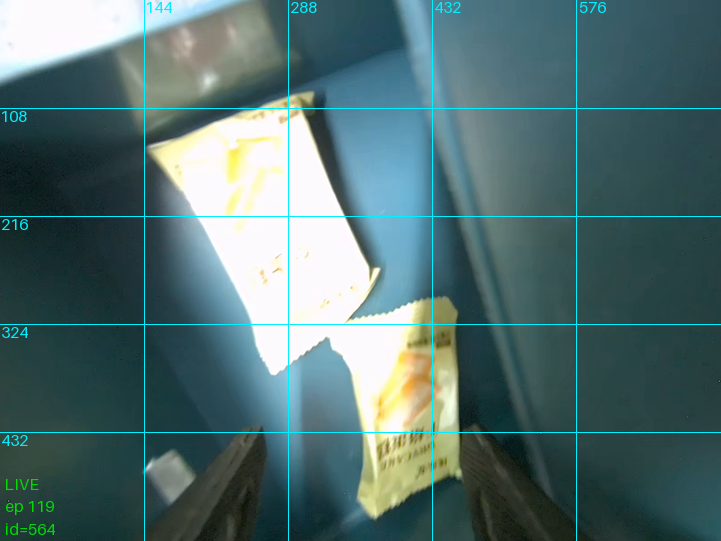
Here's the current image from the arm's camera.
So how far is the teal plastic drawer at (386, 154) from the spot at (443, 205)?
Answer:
0.032 metres
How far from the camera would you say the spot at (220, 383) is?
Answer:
0.126 metres
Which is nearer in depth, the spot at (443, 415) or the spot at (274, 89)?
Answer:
the spot at (274, 89)
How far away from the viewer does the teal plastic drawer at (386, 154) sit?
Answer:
0.122 metres
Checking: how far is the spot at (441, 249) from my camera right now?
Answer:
0.135 metres
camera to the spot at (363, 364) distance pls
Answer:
0.134 metres
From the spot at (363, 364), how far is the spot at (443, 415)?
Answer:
0.049 metres
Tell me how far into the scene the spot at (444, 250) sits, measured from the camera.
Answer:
0.136 metres
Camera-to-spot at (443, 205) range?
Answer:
0.131 metres
